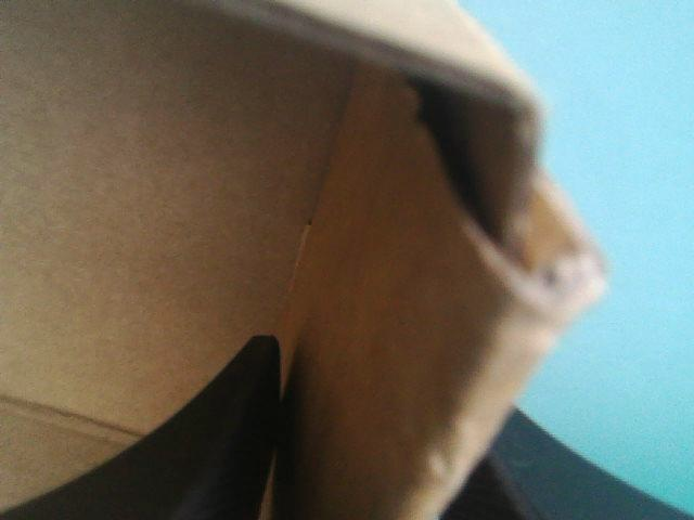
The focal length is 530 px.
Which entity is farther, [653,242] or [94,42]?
[653,242]

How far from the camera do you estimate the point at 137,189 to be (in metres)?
0.200

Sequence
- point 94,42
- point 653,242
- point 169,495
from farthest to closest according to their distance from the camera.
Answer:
point 653,242
point 94,42
point 169,495

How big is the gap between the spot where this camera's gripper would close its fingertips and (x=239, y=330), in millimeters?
100

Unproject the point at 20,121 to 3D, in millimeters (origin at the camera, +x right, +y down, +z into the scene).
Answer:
(-117, -41, 194)

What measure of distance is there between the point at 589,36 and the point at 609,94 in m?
0.026

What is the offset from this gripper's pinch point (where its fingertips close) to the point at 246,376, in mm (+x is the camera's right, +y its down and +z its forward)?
(-19, -6, -25)

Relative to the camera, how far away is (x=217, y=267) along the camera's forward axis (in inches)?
8.12

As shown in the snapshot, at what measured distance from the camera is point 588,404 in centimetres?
24.0

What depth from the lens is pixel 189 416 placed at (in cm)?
8.4

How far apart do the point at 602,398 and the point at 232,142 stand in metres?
0.194

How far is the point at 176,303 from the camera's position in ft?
0.679

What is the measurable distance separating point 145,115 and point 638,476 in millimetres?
263

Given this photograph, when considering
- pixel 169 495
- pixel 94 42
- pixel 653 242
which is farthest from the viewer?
pixel 653 242

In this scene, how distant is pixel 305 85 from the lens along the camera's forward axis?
0.199m

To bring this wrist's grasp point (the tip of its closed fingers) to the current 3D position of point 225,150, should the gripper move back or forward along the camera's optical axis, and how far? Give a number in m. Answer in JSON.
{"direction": "forward", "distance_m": 0.078}

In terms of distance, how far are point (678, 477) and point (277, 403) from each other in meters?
0.230

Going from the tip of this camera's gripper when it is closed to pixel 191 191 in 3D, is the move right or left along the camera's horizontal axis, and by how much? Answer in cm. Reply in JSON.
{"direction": "left", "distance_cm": 5.9}

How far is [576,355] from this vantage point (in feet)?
0.778

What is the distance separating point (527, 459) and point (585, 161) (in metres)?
0.185

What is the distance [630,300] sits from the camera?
9.40 inches

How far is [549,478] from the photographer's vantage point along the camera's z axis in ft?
0.228

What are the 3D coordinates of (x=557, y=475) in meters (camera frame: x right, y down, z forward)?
(0.028, 0.031, 0.070)

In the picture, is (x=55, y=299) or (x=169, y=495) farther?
(x=55, y=299)

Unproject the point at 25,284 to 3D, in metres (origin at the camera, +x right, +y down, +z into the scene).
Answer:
(-0.119, 0.018, 0.201)

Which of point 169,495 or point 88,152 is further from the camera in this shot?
point 88,152

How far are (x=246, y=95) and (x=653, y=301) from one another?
19.6 centimetres
